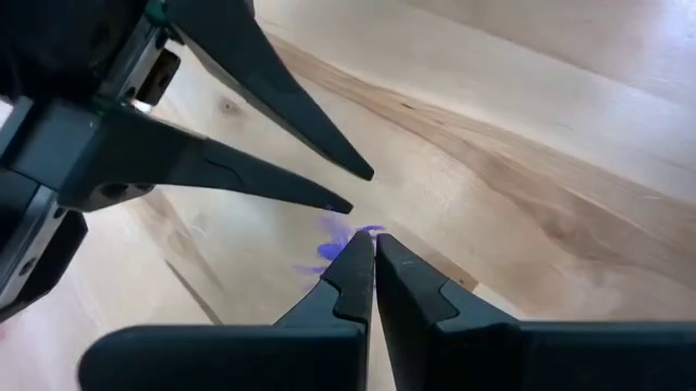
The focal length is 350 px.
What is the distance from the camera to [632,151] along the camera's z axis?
0.387ft

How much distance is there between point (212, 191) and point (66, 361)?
12.2 centimetres

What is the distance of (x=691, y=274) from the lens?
4.09 inches

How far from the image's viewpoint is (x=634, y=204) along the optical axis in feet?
0.37

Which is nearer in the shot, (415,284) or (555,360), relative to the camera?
(555,360)

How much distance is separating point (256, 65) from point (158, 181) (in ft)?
0.14

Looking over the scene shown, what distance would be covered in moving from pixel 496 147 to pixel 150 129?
0.12m

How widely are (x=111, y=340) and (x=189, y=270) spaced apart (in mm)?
151

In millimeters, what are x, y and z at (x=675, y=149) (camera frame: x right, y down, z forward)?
(108, -15, 114)

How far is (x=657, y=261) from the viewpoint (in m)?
0.11

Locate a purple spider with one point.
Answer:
(335,246)

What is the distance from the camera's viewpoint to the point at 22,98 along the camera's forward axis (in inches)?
3.31

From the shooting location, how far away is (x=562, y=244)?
0.388 feet

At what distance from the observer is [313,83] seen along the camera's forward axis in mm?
177

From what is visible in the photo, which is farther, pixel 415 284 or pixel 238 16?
pixel 238 16

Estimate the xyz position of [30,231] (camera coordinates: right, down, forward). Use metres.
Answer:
(-0.089, 0.011, 0.099)

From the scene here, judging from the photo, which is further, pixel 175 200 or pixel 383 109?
pixel 175 200

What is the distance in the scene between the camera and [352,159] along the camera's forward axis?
11.6cm
